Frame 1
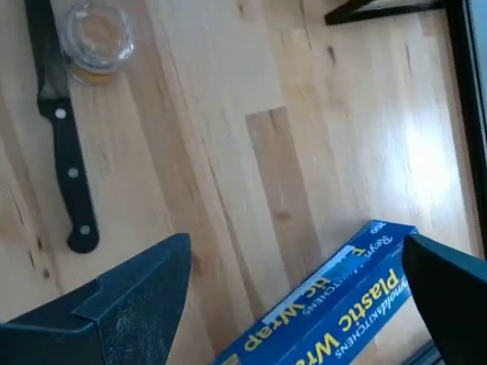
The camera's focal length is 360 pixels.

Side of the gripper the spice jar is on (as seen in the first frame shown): left
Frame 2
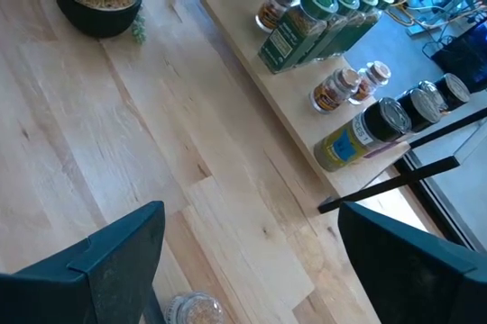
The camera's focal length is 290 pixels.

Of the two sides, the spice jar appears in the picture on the right.
